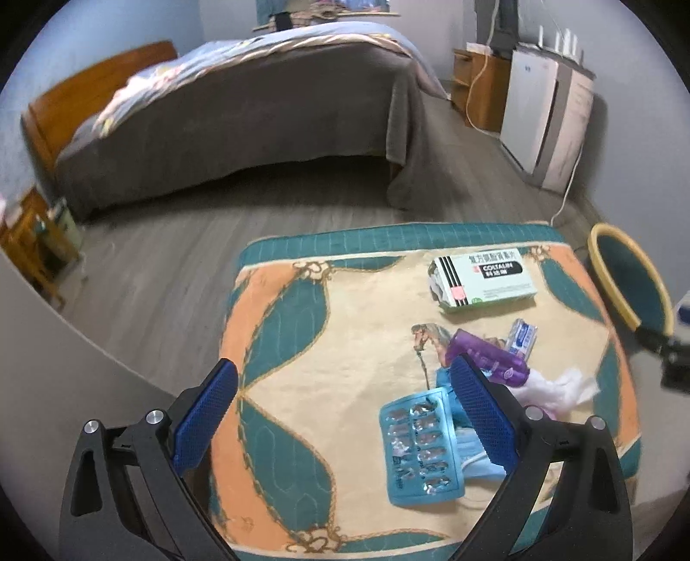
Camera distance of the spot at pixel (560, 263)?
~299 mm
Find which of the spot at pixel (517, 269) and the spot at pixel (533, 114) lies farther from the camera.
the spot at pixel (533, 114)
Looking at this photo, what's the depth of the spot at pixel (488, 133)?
~1212 mm
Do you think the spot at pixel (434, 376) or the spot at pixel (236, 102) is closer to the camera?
the spot at pixel (434, 376)
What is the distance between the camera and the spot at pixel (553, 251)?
~311 mm
